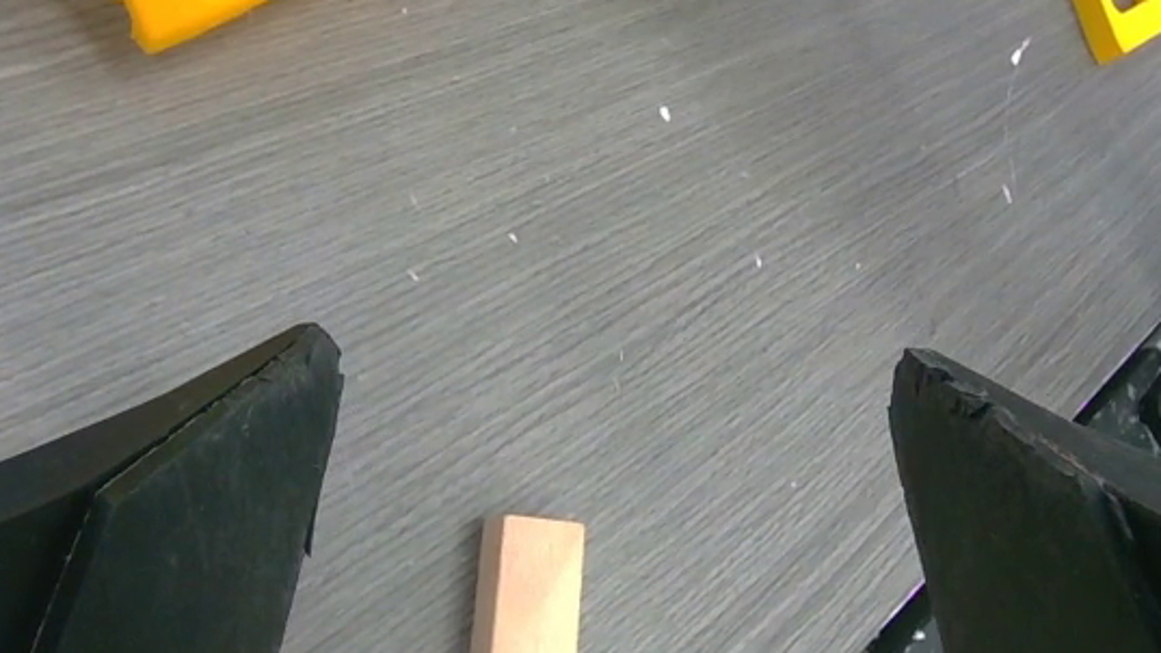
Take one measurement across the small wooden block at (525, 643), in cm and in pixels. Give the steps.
True size ≈ 2.6 cm
Endpoints: (474, 638), (575, 649)
Size in pixels = √((575 − 474)² + (649 − 638)²) = 102 px
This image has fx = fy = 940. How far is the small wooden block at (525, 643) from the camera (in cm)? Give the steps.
Depth = focal length × true size / size in pixels = 940 × 2.6 / 102 = 24.0 cm
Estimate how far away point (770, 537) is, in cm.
30.3
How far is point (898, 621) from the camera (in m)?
0.32
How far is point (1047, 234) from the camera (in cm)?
43.5
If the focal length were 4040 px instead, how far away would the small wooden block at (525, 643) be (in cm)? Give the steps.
Depth = focal length × true size / size in pixels = 4040 × 2.6 / 102 = 103.0 cm
